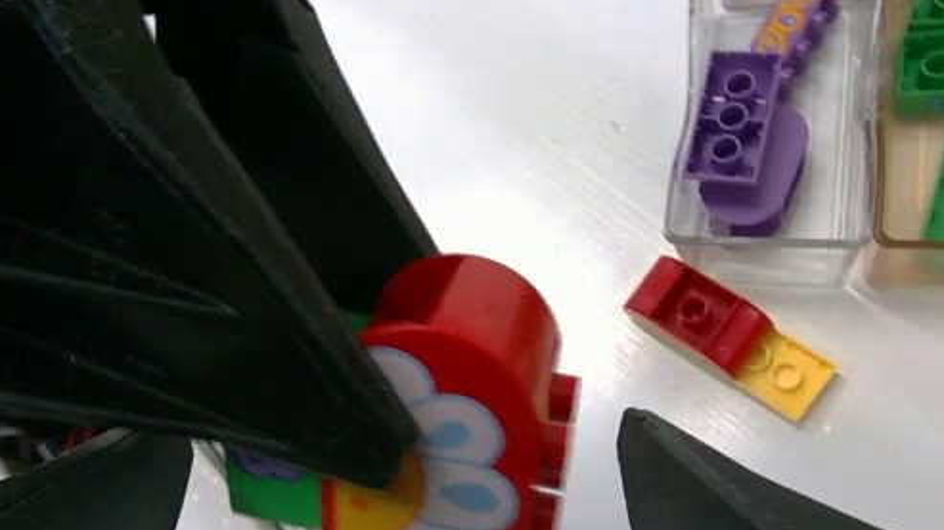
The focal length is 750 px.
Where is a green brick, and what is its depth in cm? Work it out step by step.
Location: (943, 58)
Edges: (939, 31), (939, 113)
Size in the image = 113 - 31 = 82 px
True size: about 3.7 cm
Depth = focal length * true size / size in the image = 750 * 3.7 / 82 = 33.8 cm
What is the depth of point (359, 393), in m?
0.114
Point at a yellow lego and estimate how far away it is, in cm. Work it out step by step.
Location: (782, 374)
Edges: (765, 405), (805, 346)
Size in the image = sqrt((805 - 765)^2 + (405 - 346)^2) = 71 px
True size: about 3.3 cm
Depth = focal length * true size / size in the image = 750 * 3.3 / 71 = 34.9 cm
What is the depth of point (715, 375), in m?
0.365
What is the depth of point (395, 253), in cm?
14.8
